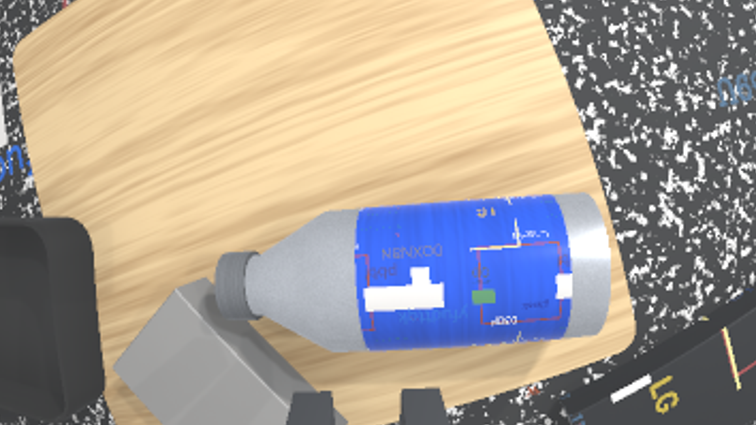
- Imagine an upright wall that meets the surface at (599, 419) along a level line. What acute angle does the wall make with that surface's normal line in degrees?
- 1°
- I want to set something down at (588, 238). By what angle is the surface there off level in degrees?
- 28°
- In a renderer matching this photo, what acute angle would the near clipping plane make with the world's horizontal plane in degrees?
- 7°
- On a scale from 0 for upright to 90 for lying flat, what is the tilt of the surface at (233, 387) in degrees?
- 90°
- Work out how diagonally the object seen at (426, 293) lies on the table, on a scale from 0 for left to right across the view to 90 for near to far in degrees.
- 5°
